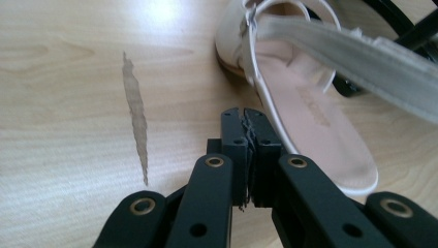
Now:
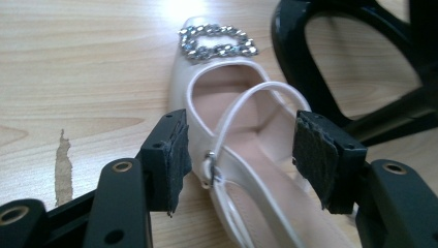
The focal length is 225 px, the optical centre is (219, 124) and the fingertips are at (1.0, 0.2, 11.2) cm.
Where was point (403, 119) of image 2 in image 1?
[423, 40]
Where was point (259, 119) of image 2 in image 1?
[293, 54]
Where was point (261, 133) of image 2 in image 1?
[291, 64]
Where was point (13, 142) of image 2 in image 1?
[82, 58]
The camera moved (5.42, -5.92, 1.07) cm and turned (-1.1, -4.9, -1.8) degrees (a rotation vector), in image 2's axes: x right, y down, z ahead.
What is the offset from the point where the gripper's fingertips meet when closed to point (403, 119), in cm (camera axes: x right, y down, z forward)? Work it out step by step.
Same point in image 1: (423, 40)
Lens distortion: small
With the camera's turn undone = (423, 40) rotated by (1.1, 4.9, 1.8) degrees = (466, 35)
Parallax in y = 35 - 119 = -84 px
Pixels from centre = 35 - 124 = -89 px
Depth = (focal length × move down - pixels from centre × move ahead) / parallax = (225 × (-5.92) - (-89) × 1.07) / (-84) = (-1332 - (-95.23)) / (-84) = -1236.77 / (-84) = 14.7 cm
Right of the camera ≈ 12.2 cm
Down from the camera ≈ -0.3 cm
From the fingertips = (right, down, depth) - fingertips = (12.2, -0.3, 14.7) - (1.0, 0.2, 11.2) = (11.2, -0.5, 3.5) cm
Between the fingers? no
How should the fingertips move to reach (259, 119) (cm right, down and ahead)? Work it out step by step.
Same point in image 1: (293, 54)
Lens distortion: small
With the camera's turn undone = (293, 54) rotated by (1.1, 4.9, 1.8) degrees = (318, 50)
Parallax in y = 50 - 119 = -69 px
Pixels from centre = 50 - 124 = -74 px
Depth = (focal length × move down - pixels from centre × move ahead) / parallax = (225 × (-5.92) - (-74) × 1.07) / (-69) = (-1332 - (-79.18)) / (-69) = -1252.82 / (-69) = 18.2 cm
Right of the camera = (x - centre x) × depth / focal length = (259 - 219) × 18.2 / 225 = 3.2 cm
Down from the camera = (y - centre y) × depth / focal length = (119 - 124) × 18.2 / 225 = -0.4 cm
From the fingertips = (right, down, depth) - fingertips = (3.2, -0.4, 18.2) - (1.0, 0.2, 11.2) = (2.2, -0.6, 7.0) cm
Between the fingers? no
